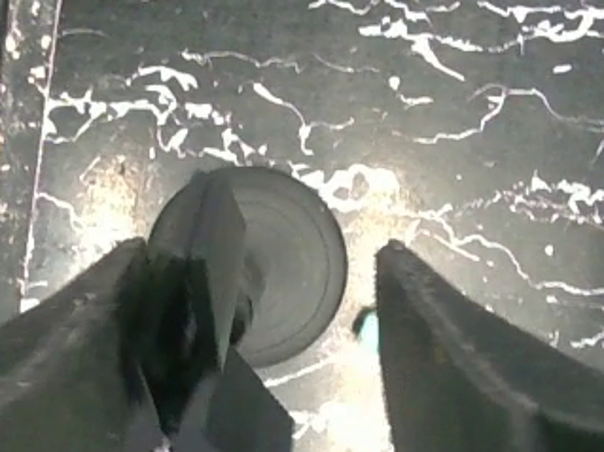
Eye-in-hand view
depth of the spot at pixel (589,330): 0.42 metres.
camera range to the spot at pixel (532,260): 0.42 metres.
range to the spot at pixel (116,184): 0.41 metres.
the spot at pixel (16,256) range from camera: 0.42 metres.
